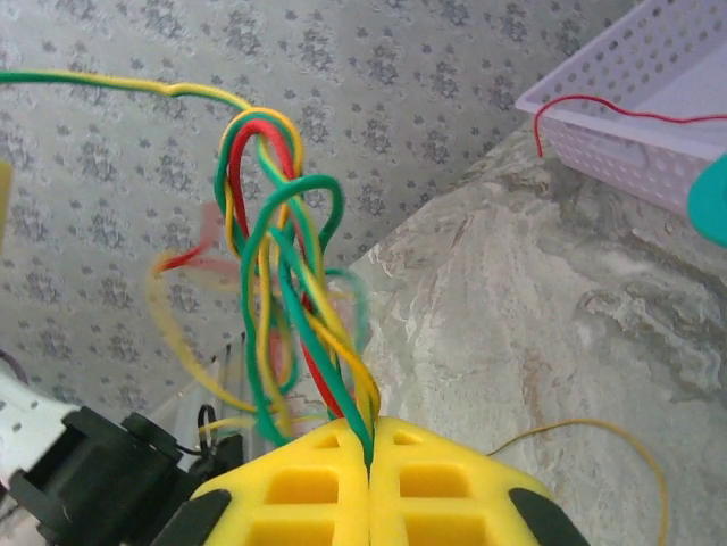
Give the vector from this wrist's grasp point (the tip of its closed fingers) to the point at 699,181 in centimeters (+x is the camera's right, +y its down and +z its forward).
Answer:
(13.6, -7.3, 8.7)

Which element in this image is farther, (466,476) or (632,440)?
(632,440)

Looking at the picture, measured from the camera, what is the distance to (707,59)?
411 millimetres

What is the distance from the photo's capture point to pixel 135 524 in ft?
1.018

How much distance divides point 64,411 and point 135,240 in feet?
0.968

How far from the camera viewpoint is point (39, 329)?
23.17 inches

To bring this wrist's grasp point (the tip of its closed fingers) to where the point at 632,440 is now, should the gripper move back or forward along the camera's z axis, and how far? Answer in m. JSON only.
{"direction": "forward", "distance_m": 0.134}

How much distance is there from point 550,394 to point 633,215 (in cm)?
16.2

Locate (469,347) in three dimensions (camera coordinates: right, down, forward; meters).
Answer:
(0.082, 0.058, 0.347)

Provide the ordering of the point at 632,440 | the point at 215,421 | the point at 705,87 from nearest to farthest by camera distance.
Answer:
the point at 632,440 < the point at 705,87 < the point at 215,421

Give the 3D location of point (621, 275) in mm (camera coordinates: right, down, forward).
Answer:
(178, 2, 305)

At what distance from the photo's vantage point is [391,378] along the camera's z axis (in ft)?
1.247

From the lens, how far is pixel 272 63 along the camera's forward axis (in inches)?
20.89

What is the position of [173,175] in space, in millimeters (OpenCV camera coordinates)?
(-240, -122, 553)

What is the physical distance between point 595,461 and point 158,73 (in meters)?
0.561

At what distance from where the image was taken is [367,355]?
0.424m

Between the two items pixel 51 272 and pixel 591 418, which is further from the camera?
pixel 51 272

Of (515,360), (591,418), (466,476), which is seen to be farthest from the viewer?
(515,360)

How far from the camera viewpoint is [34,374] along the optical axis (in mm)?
612

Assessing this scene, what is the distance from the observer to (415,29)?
0.553 metres

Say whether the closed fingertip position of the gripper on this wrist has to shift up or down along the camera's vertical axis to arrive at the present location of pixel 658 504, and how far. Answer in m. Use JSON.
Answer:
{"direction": "down", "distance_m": 0.071}

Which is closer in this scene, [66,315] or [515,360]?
[515,360]

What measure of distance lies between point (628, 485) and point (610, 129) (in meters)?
0.213

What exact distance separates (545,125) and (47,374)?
701 millimetres

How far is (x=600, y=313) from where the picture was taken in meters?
0.294

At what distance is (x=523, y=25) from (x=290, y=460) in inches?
25.94

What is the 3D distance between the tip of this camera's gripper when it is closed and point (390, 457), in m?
0.021
